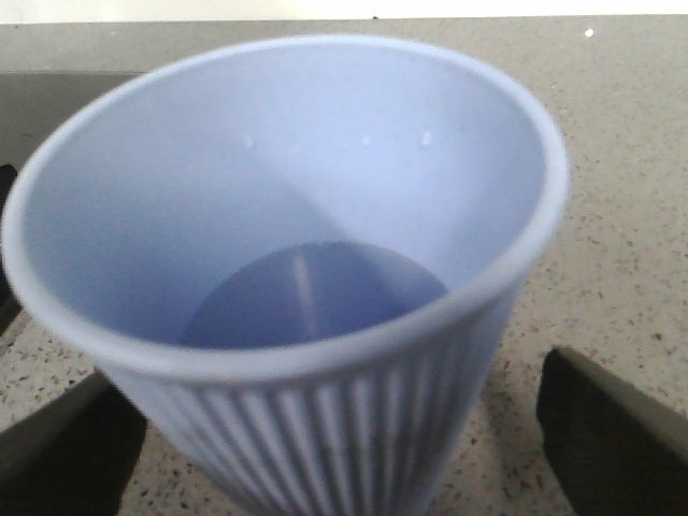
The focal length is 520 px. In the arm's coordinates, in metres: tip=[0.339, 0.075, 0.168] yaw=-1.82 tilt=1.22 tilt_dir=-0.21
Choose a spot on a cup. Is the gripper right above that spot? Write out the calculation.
Cup: at (242, 153)
Where the gripper would land: (369, 488)
Offset right in the picture: about -0.018 m
Offset up in the picture: about 0.031 m
Picture right, in the arm's axes = (cos(yaw), sin(yaw)) = (cos(-1.82), sin(-1.82)) = (-0.247, -0.969)
Picture up, in the arm's axes = (-sin(yaw), cos(yaw)) = (0.969, -0.247)
Move = offset right * picture right + offset up * picture up = -0.018 * (-0.247, -0.969) + 0.031 * (0.969, -0.247) = (0.034, 0.010) m
Target = tip + move = (0.339, 0.075) + (0.034, 0.010) = (0.373, 0.085) m
Length of the move = sqrt(0.034^2 + 0.010^2) = 0.035 m
Lined up (within 0.02 m)? 0.035 >= 0.02, so no
